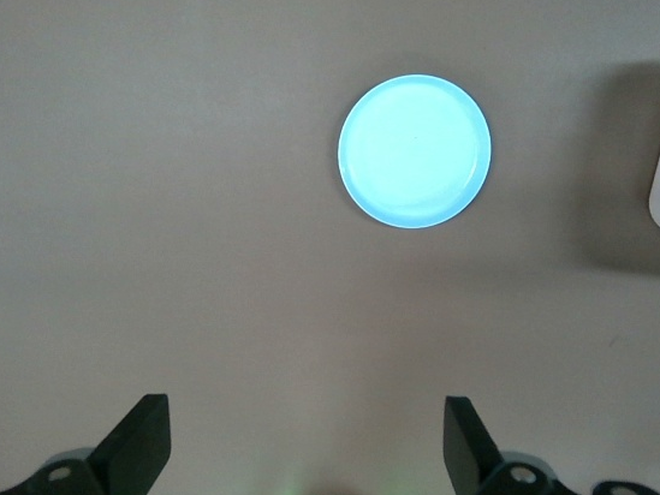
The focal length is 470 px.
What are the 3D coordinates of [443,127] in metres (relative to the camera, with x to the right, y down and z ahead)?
(0.138, -0.146, 0.567)

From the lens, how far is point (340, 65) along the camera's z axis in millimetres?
566

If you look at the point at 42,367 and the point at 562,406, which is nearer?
the point at 562,406

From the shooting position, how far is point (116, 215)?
0.632m

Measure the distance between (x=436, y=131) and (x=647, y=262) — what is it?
1.061ft

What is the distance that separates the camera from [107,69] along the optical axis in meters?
0.588

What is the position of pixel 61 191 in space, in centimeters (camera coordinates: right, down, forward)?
(-36.3, -7.6, 63.1)

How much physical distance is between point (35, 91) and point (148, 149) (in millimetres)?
163

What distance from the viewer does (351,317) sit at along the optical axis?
0.641m

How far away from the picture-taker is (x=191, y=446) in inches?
27.90

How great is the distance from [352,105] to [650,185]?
384mm

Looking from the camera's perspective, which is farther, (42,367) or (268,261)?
(42,367)

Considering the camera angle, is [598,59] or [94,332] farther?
[94,332]

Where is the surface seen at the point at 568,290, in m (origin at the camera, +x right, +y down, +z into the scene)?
(0.315, 0.056, 0.609)

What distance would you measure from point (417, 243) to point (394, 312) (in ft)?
0.332

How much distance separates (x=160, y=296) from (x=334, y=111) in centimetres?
34.9

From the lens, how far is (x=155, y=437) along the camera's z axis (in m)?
0.142

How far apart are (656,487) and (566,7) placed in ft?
2.199

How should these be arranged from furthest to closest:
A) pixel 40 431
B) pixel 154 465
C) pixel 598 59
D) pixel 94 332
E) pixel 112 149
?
1. pixel 40 431
2. pixel 94 332
3. pixel 112 149
4. pixel 598 59
5. pixel 154 465

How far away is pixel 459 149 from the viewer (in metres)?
0.571

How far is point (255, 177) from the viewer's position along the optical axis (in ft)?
1.989

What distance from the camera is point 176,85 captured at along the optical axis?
58.7cm

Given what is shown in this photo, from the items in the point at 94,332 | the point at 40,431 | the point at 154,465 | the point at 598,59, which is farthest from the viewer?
the point at 40,431
